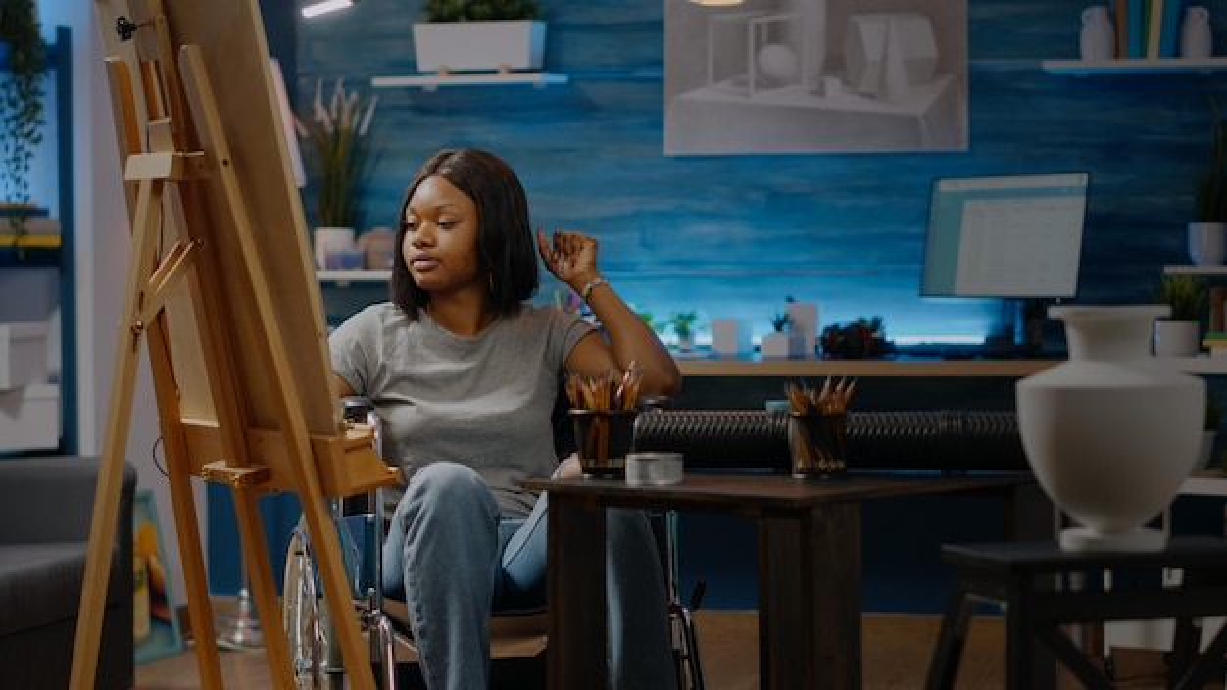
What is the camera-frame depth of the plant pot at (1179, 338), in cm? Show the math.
Opposite edges: (1154, 339), (1199, 339)
True size parallel to the image plane ≈ 11.5 cm
Size in pixels = 1199 - 1154 = 45 px
Focal length ≈ 1890 px
Depth = focal length * true size / size in pixels = 1890 * 11.5 / 45 = 483.0 cm
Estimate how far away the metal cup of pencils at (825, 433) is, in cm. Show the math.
Opposite edges: (826, 376), (826, 476)
True size parallel to the image plane ≈ 13.5 cm
Size in pixels = 476 - 376 = 100 px
Depth = focal length * true size / size in pixels = 1890 * 13.5 / 100 = 255.2 cm
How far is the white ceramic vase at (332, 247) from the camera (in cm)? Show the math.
Opposite edges: (313, 246), (356, 246)
True size parallel to the image plane ≈ 12.5 cm
Size in pixels = 356 - 313 = 43 px
Depth = focal length * true size / size in pixels = 1890 * 12.5 / 43 = 549.4 cm
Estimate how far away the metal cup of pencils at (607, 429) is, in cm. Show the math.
Opposite edges: (603, 378), (603, 477)
True size parallel to the image plane ≈ 13.9 cm
Size in pixels = 477 - 378 = 99 px
Depth = focal length * true size / size in pixels = 1890 * 13.9 / 99 = 265.4 cm
